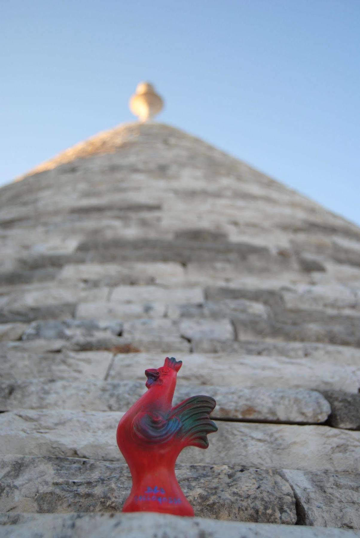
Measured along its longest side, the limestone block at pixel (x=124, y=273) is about 1.1 ft.
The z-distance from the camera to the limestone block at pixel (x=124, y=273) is 5.4 ft.
